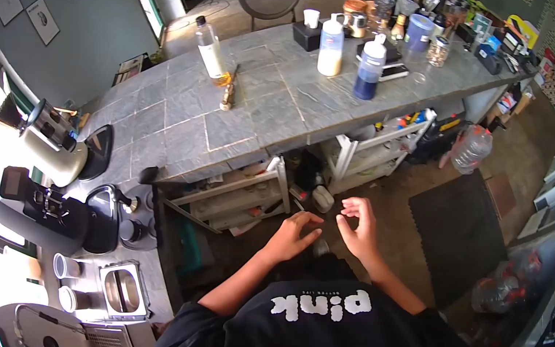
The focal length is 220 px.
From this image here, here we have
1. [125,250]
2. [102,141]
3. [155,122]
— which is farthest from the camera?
[102,141]

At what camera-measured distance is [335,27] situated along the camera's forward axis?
554mm

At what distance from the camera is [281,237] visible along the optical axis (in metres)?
0.417

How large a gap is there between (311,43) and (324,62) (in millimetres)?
169

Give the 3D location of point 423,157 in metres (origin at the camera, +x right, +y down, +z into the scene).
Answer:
(0.955, -0.085, 1.232)

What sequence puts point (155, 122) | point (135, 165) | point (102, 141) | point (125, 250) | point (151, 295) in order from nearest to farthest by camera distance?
point (151, 295), point (125, 250), point (135, 165), point (155, 122), point (102, 141)

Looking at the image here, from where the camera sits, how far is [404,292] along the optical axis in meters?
0.324

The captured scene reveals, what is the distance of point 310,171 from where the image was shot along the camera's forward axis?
4.487 feet

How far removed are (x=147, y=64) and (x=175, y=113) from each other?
1.080 metres

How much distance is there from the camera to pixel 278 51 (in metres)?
0.801

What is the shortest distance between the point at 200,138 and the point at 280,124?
0.822ft

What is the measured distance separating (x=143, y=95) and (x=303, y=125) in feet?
2.288

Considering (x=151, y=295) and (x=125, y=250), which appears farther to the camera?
(x=125, y=250)

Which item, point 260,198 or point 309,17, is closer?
point 309,17

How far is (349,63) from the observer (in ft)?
2.516

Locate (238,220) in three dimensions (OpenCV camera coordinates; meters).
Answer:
(-0.239, 0.294, 1.359)

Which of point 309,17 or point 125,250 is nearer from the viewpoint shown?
point 125,250

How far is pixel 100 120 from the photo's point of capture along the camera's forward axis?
76.0 centimetres

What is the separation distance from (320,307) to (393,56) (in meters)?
0.818

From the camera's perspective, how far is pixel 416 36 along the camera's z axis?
0.738 meters

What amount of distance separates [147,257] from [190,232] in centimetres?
57.9

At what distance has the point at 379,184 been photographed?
59.19 inches

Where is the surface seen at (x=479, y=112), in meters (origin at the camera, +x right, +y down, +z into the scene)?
(1.489, -0.409, 1.083)
